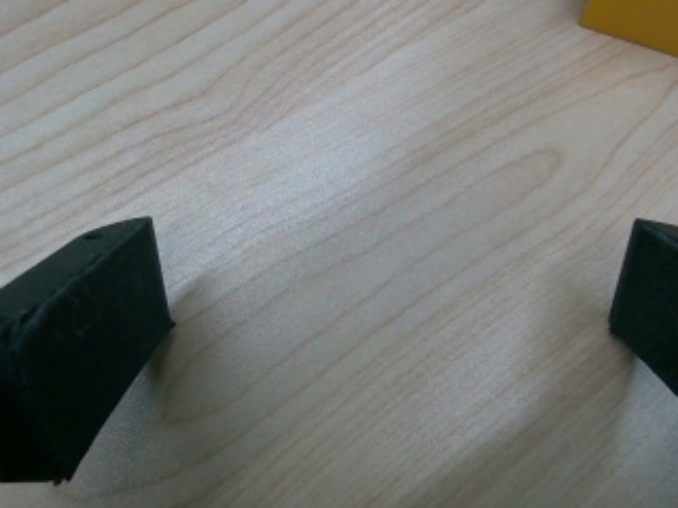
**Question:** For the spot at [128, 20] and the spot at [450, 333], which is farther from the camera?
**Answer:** the spot at [128, 20]

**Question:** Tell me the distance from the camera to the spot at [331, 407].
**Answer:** 8.9 cm

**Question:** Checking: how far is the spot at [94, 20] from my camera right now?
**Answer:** 12.8 cm

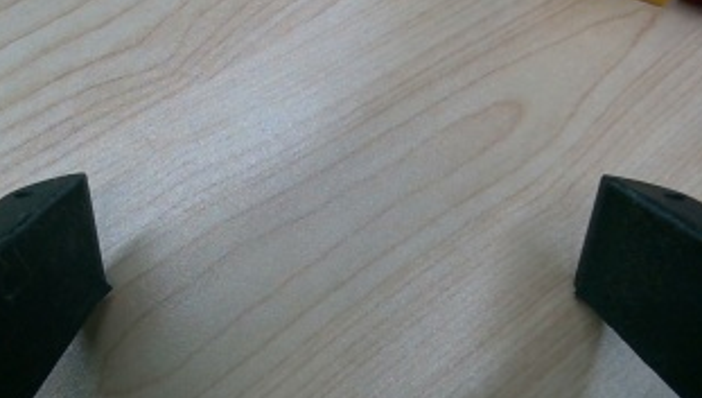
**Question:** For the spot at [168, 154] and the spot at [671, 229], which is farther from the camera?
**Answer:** the spot at [168, 154]

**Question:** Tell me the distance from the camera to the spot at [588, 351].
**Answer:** 9.5 cm

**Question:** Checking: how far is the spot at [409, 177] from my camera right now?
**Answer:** 10.6 cm

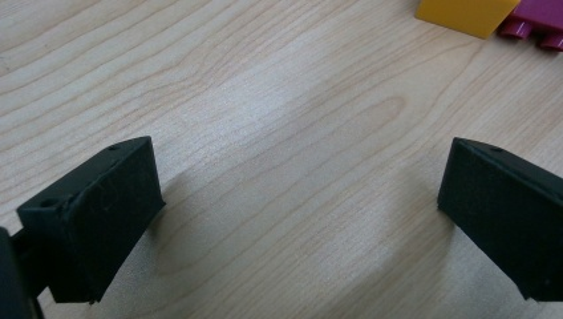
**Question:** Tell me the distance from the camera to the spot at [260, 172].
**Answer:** 9.9 cm

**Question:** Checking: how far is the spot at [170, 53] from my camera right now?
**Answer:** 11.7 cm

